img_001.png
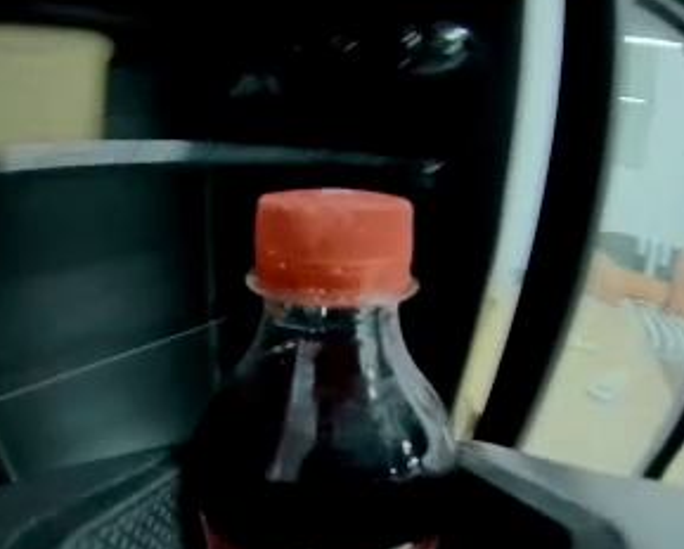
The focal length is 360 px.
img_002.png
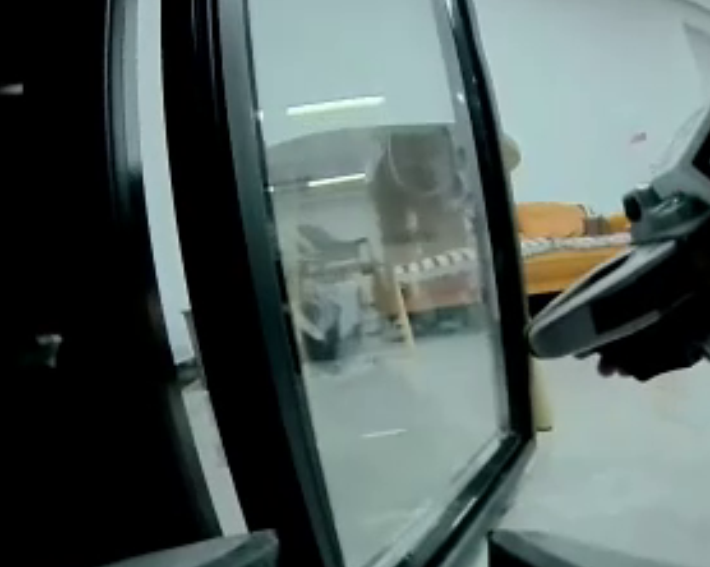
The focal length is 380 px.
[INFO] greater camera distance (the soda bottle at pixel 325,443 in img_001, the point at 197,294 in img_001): the point at 197,294 in img_001
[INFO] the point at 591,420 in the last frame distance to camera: 52.6 cm
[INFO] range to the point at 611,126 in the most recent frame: 237.5 cm
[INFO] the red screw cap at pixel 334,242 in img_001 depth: 8.0 cm
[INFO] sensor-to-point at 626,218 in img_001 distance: 168.9 cm
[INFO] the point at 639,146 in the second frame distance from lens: 233.4 cm
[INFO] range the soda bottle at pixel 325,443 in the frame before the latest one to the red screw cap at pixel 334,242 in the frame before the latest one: 4.7 cm
